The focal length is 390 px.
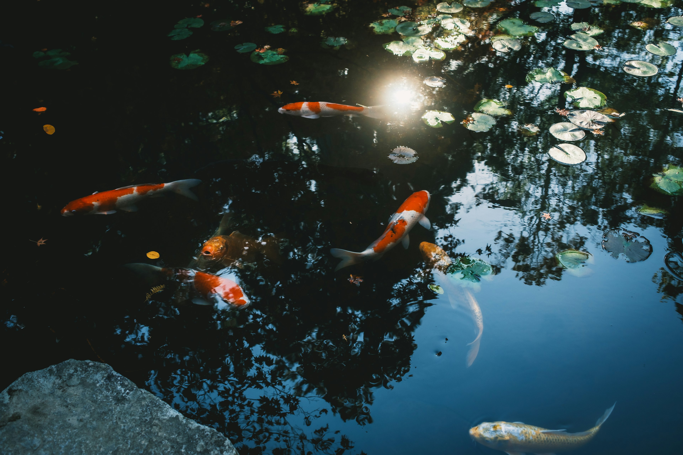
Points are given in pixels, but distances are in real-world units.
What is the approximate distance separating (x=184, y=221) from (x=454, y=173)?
2.32 meters

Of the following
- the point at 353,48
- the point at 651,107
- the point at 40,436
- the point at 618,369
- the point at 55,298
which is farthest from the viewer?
the point at 353,48

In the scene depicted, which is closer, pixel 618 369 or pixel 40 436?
pixel 40 436

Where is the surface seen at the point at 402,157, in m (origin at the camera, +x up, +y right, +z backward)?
(0.63, 0.55, -3.46)

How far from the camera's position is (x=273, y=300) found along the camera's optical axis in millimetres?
2529

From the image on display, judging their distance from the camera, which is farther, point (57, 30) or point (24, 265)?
point (57, 30)

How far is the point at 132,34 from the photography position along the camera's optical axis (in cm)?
575

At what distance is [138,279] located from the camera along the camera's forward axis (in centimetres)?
266

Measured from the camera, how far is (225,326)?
7.92 ft

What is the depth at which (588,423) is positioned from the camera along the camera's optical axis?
1.96 meters

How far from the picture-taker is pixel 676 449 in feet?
6.09

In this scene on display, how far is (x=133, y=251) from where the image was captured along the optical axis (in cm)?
286

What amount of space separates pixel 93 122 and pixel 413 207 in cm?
358

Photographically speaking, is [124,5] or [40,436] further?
[124,5]

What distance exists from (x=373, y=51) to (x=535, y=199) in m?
3.11

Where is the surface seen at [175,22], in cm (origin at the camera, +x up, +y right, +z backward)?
(317, -257, -595)

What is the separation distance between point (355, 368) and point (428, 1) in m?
6.16

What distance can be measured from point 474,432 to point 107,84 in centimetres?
530

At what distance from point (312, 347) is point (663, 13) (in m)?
7.16

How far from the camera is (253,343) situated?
2.33 meters

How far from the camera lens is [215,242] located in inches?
111

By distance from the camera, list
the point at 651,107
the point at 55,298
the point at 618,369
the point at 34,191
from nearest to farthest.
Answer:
the point at 618,369 → the point at 55,298 → the point at 34,191 → the point at 651,107

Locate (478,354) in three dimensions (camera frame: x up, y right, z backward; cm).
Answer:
(-73, 79, -222)
